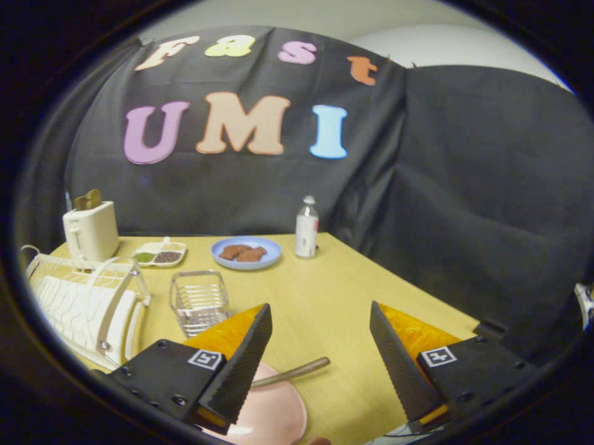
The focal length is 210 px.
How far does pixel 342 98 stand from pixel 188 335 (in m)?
1.201

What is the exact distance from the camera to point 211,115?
0.719 metres

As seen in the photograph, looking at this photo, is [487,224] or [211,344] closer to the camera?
[211,344]

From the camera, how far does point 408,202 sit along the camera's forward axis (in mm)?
984

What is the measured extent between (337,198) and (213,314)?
856 millimetres

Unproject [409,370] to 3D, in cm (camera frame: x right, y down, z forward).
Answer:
(4.4, 7.1, 5.3)

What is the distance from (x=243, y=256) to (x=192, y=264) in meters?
0.150

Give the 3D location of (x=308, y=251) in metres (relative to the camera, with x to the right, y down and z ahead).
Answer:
(0.033, 0.099, 0.615)

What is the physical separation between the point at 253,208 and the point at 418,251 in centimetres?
85.2

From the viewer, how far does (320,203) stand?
3.170 feet

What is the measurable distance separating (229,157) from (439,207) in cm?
98.9

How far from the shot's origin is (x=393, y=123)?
988 mm

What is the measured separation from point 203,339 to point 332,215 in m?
0.963

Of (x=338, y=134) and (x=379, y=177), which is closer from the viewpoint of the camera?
(x=338, y=134)

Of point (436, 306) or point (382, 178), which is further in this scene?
point (382, 178)

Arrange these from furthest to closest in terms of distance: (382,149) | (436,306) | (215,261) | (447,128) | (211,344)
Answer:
1. (382,149)
2. (447,128)
3. (215,261)
4. (436,306)
5. (211,344)

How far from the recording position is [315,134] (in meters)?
0.894

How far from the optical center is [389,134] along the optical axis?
100.4 cm

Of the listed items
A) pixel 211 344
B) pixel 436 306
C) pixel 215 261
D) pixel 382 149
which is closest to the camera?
pixel 211 344

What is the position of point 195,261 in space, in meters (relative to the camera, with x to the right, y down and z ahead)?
(-0.289, 0.119, 0.519)

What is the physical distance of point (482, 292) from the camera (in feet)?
1.769

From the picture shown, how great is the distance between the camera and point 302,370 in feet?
0.599

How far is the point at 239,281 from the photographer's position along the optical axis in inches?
17.66
